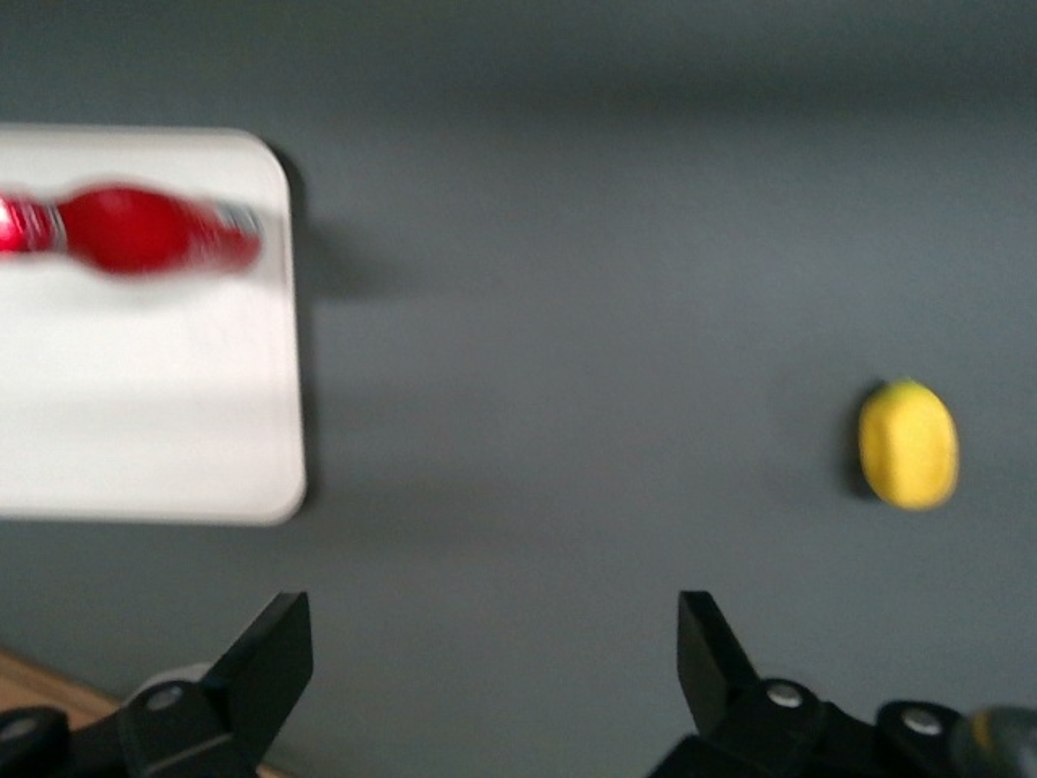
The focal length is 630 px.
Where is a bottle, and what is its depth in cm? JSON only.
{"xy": [140, 230], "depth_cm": 28.5}
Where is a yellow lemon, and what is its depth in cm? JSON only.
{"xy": [908, 444], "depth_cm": 39.7}
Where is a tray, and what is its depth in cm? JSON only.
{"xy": [146, 406], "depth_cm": 43.9}
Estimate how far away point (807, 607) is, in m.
0.470
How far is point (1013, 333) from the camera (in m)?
0.428
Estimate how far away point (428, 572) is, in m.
0.465
